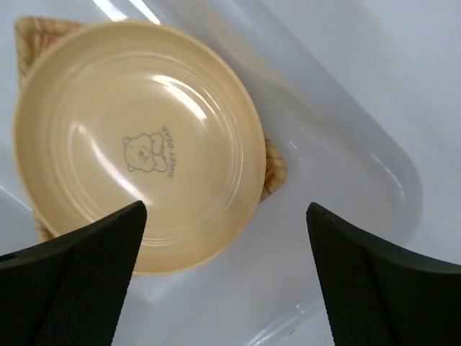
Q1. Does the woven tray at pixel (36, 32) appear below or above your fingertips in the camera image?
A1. Above

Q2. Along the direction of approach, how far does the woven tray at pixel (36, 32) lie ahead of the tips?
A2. 12.7 cm

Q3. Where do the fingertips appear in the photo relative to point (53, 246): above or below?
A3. Above

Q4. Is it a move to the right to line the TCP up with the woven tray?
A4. Nope

